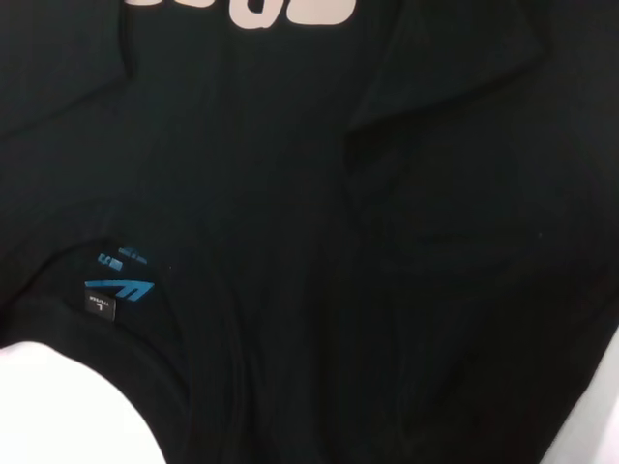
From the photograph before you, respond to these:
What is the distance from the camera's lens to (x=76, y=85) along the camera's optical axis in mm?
338

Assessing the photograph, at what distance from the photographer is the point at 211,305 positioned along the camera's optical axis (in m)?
0.264

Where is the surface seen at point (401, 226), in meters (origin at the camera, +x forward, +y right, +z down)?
(0.229, 0.034, -0.003)

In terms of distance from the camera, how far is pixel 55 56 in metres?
0.352

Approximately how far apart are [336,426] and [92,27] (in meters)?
0.263

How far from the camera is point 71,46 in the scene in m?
0.347

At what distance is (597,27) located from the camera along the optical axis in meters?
0.209

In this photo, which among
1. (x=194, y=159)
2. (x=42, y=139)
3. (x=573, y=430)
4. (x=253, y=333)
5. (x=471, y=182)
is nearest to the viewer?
(x=573, y=430)

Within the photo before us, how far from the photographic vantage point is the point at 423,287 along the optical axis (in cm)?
22.0

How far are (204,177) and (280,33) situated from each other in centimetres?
7.7

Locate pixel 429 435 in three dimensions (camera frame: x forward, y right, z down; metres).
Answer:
(0.209, 0.040, 0.072)

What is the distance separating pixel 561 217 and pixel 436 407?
0.260ft

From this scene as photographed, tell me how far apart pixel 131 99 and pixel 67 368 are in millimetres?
146

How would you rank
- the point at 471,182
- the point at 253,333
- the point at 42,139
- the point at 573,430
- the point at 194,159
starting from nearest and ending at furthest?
the point at 573,430 → the point at 471,182 → the point at 253,333 → the point at 194,159 → the point at 42,139

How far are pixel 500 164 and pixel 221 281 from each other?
0.130 metres

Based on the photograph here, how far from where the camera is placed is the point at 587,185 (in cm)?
20.1

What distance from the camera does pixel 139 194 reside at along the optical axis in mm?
300

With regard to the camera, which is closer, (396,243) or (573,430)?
(573,430)

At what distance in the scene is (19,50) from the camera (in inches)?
14.51

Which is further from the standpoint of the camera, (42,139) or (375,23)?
(42,139)

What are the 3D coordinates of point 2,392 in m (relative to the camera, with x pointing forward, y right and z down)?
(0.329, -0.174, 0.089)

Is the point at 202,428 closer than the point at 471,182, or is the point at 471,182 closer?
the point at 471,182
